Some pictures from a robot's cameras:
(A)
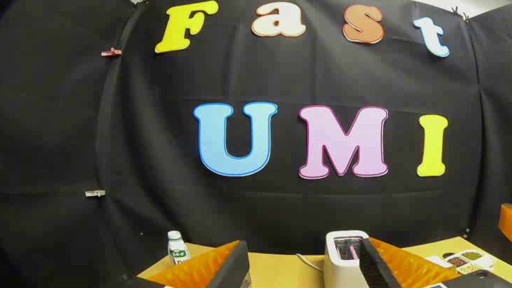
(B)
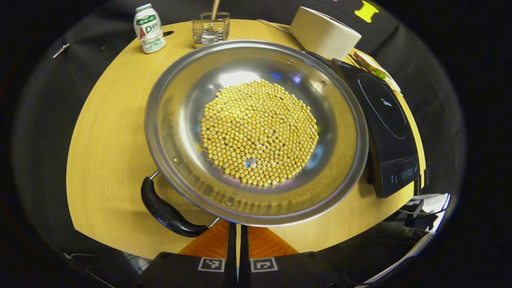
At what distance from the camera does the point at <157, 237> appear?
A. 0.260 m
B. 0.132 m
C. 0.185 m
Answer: B
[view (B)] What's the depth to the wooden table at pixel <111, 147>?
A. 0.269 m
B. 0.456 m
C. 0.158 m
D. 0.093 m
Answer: C
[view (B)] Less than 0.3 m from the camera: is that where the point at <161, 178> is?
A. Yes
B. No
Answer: A
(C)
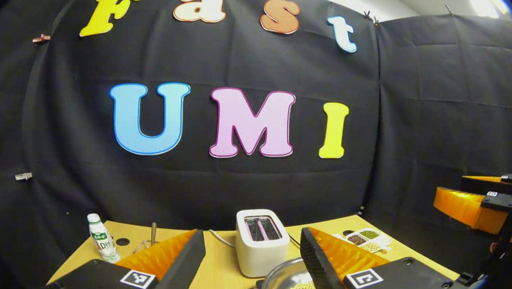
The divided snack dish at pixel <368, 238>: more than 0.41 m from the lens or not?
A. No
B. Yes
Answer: B
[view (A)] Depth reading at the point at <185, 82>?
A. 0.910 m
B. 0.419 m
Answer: A
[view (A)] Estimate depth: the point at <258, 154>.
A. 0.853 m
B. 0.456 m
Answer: A
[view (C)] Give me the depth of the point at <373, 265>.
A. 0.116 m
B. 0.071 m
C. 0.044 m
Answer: B
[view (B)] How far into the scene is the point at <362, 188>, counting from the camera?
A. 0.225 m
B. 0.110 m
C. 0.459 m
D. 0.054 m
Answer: A
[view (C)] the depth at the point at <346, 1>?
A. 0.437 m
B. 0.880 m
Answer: B
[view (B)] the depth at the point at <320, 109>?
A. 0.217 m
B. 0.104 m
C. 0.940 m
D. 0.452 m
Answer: A
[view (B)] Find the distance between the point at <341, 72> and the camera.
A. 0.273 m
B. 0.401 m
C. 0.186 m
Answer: A
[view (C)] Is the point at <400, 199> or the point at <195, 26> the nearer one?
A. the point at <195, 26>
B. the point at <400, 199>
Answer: A
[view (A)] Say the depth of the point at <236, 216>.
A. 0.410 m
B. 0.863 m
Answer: B
